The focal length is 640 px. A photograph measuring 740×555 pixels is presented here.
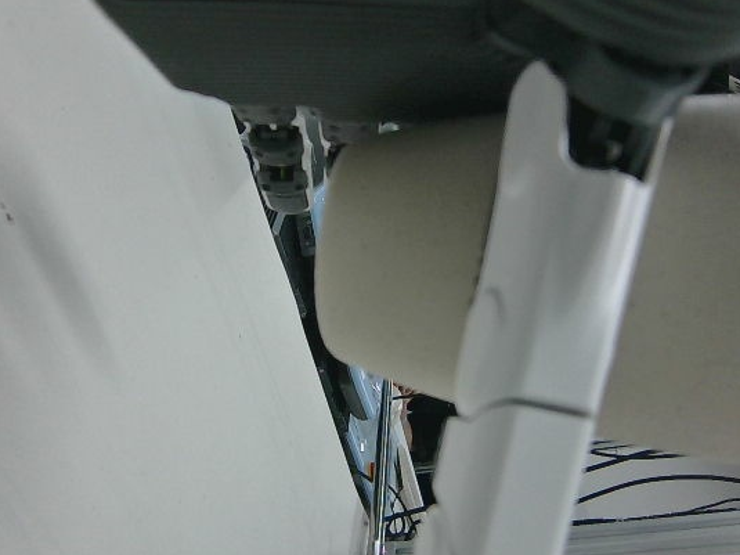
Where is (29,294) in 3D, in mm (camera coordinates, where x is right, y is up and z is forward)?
(-150, -7, 276)

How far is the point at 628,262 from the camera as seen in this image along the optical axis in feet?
0.259

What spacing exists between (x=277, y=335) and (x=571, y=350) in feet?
1.660

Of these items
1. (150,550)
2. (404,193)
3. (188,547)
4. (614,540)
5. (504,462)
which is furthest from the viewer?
(614,540)

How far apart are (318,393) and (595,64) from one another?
613 mm

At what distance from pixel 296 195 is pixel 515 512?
0.124 metres

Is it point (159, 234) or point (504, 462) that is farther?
point (159, 234)

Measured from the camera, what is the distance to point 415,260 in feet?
0.340

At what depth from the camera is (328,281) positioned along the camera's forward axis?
0.372 feet

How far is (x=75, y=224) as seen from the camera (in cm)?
31.7

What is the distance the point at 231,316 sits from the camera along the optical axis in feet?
1.587

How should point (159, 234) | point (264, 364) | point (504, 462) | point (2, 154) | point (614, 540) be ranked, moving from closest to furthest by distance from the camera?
point (504, 462)
point (2, 154)
point (159, 234)
point (264, 364)
point (614, 540)

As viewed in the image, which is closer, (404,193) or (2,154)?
(404,193)

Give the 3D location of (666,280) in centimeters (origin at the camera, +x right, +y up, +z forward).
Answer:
(4.1, 0.0, 9.1)

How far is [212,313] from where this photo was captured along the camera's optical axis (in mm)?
450

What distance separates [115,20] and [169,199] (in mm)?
352

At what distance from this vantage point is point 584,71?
0.072 m

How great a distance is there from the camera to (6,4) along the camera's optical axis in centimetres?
29.4

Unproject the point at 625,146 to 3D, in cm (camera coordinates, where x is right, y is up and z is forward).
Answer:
(3.0, 1.5, 7.5)

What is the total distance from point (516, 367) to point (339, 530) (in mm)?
622

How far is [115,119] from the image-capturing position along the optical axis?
37.0cm

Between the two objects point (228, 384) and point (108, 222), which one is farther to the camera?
point (228, 384)

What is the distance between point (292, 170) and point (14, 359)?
164 millimetres
